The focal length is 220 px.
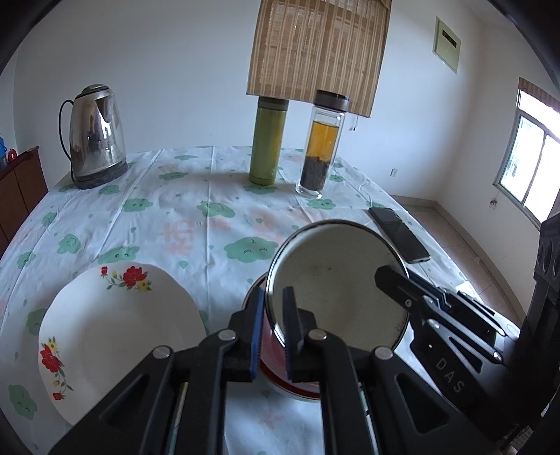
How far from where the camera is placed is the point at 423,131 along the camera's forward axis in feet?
5.984

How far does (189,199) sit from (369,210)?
1.189 ft

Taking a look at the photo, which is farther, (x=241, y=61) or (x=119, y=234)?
(x=241, y=61)

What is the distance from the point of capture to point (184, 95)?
1.242m

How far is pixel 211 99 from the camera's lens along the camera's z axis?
1.326 meters

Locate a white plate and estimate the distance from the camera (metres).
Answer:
(116, 333), 0.150 metres

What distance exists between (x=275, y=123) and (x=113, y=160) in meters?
0.393

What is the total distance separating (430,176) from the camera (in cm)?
227.7

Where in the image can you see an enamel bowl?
[336,280]

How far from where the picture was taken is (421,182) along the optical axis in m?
2.316

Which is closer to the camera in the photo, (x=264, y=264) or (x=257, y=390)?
(x=257, y=390)

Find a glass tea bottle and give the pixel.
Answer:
(320,144)

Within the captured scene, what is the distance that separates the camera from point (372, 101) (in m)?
1.564

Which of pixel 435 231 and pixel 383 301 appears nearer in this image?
pixel 383 301

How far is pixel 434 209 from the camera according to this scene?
8.701ft

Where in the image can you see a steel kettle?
(96, 137)

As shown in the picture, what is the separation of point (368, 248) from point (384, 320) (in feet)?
0.186

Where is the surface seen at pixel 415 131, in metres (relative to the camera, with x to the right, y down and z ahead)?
(1.619, -1.232, 1.817)

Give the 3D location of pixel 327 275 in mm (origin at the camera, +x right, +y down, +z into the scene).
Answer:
(42, 29, 162)

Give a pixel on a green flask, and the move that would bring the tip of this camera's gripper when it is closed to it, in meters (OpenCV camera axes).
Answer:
(268, 140), offset (-0.011, -0.228, 0.257)

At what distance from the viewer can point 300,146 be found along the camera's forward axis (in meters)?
1.767

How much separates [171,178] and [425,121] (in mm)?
2688

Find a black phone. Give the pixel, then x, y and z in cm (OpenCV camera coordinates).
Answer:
(399, 233), at (24.9, -1.2, 37.2)
